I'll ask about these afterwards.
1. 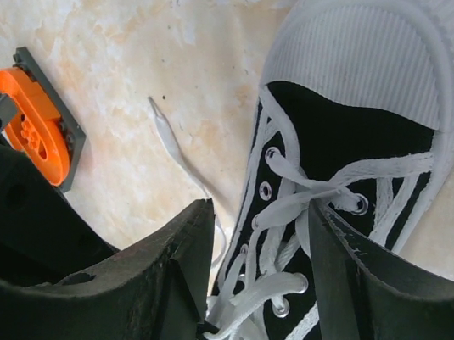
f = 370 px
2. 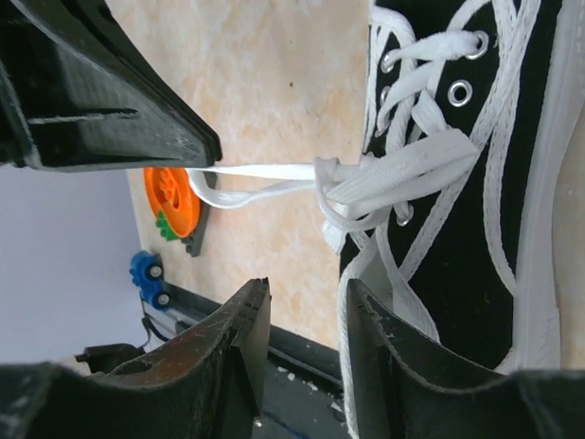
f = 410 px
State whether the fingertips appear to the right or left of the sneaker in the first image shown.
left
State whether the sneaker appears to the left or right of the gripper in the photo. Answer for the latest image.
right
